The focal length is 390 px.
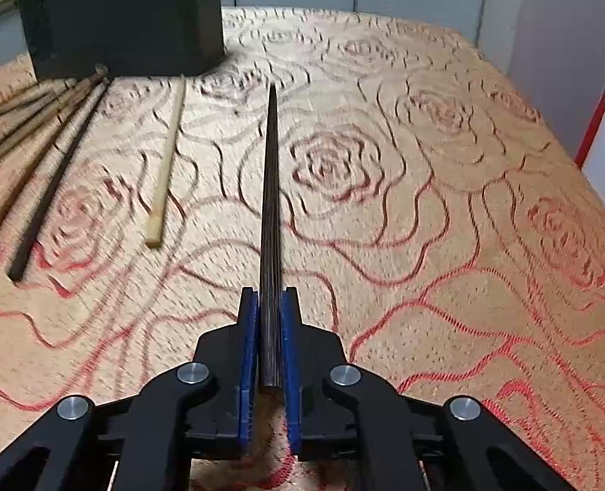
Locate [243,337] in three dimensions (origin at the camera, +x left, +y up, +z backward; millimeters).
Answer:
(14, -23, -92)

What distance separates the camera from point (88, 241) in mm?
166

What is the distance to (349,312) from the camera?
0.15 metres

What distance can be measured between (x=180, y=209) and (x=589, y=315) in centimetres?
21.2

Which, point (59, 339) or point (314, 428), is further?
point (59, 339)

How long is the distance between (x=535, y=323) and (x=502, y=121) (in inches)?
7.85

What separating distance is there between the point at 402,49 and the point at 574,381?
388mm

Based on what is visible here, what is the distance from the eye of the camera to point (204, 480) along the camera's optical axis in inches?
3.96

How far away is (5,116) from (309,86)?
28.4 cm

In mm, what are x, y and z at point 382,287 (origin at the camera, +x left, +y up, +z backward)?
(-33, -18, -158)

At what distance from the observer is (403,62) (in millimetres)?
357

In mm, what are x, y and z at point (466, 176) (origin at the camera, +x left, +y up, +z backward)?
(-101, 40, -218)

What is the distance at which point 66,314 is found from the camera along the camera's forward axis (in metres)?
0.14

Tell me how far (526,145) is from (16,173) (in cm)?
36.9

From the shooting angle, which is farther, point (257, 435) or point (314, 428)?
point (257, 435)

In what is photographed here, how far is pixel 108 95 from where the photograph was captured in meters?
0.28

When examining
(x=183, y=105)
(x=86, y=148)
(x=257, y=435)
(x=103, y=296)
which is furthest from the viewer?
(x=183, y=105)

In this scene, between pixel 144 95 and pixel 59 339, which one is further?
pixel 144 95

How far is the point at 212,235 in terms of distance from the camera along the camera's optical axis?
0.572ft

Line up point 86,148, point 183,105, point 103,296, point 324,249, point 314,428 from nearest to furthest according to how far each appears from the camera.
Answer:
1. point 314,428
2. point 103,296
3. point 324,249
4. point 86,148
5. point 183,105

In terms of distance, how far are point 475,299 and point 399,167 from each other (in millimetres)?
98

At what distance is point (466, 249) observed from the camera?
0.575 ft

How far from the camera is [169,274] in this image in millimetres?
157
